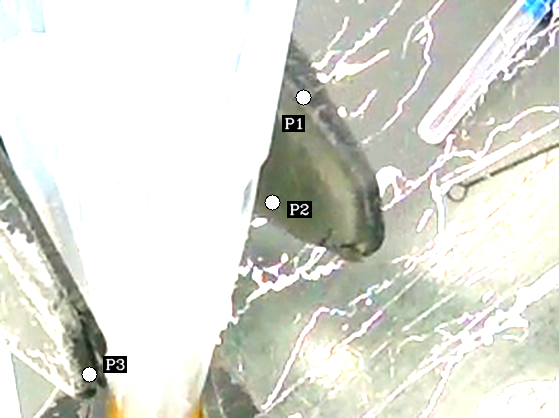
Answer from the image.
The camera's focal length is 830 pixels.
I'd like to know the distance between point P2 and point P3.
4.1 cm
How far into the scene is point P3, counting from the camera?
11.1 cm
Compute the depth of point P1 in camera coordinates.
12.0 cm
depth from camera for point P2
13.4 cm
